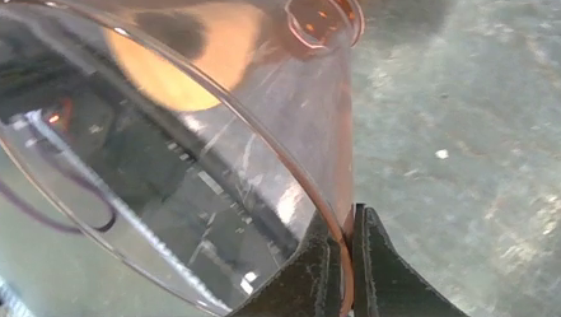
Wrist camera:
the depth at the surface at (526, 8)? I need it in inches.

13.0

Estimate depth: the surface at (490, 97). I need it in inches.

14.3

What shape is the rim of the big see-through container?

Its rim is a rounded curve.

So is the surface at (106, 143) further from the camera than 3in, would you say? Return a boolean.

true

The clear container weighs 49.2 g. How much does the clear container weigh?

The clear container weighs 49.2 g.

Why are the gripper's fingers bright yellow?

They aren't yellow; they're dark, nearly black.

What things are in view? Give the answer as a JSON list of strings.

["clear see-through container", "dark gripper fingers", "grey mottled surface", "orange-tan rounded object", "thin dark curved cable-like object"]

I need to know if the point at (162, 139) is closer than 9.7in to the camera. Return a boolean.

true

